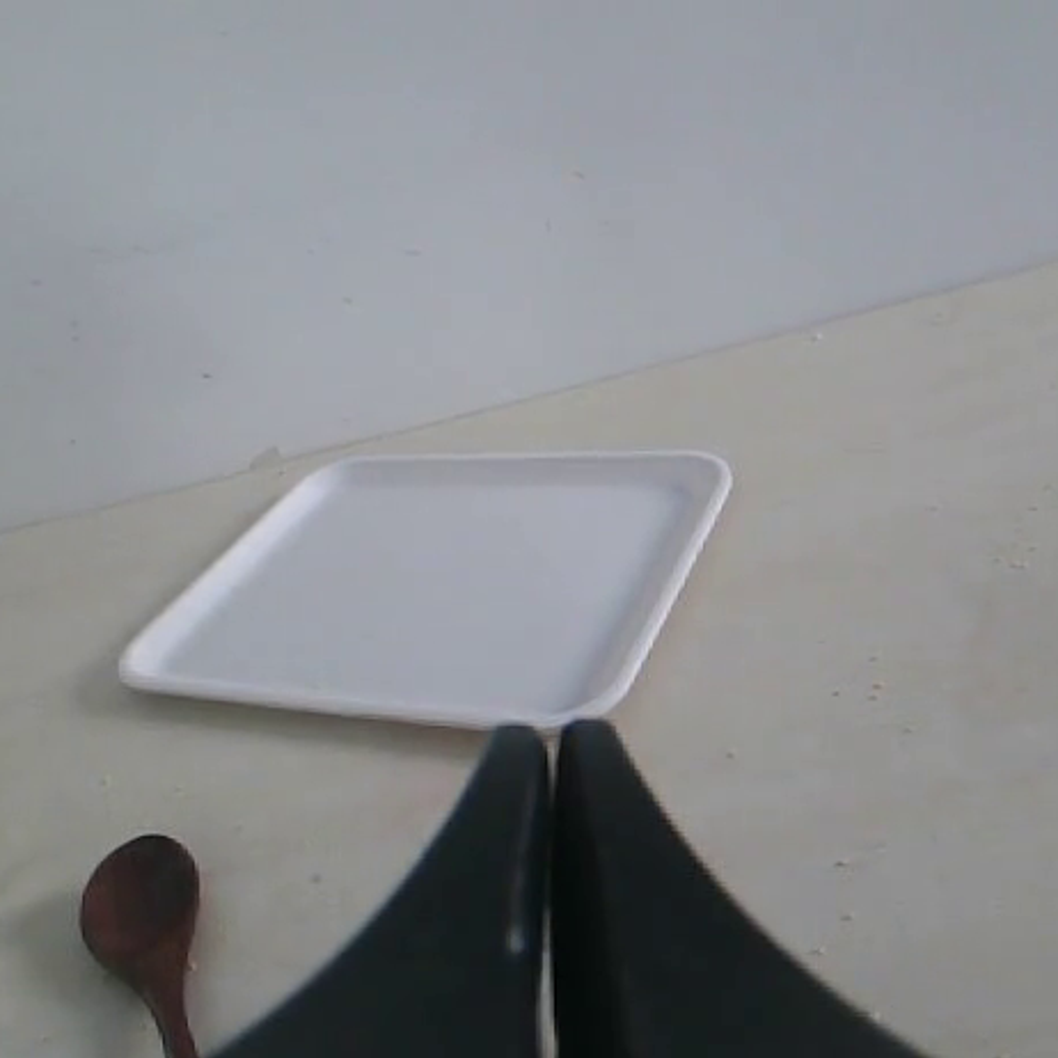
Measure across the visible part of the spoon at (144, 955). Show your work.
Physical size ≈ 3.3 cm
Edges: (92, 955), (188, 956)
Size in the image = √((188 - 92)² + (956 - 955)²) = 96 px
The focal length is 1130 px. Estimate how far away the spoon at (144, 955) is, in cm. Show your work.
Depth = focal length · physical size / size in the image = 1130 · 3.3 / 96 = 38.8 cm
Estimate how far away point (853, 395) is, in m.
0.597
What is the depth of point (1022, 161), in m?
0.631
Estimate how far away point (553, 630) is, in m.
0.482
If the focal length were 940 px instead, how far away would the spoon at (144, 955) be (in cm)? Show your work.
Depth = focal length · physical size / size in the image = 940 · 3.3 / 96 = 32.3 cm
